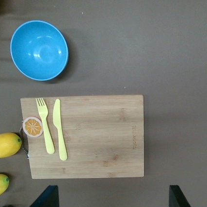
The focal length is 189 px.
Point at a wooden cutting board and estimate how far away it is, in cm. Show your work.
Pixel: (85, 135)
Edges: (21, 138), (143, 135)
Apparent size = sqrt((143 - 21)**2 + (138 - 135)**2) = 122 px
Real size ~ 34.6 cm
Distance = focal length * real size / apparent size = 189 * 34.6 / 122 = 53.6 cm
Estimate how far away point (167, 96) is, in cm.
51.1
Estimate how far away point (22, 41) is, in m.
0.45
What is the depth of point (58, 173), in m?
0.54
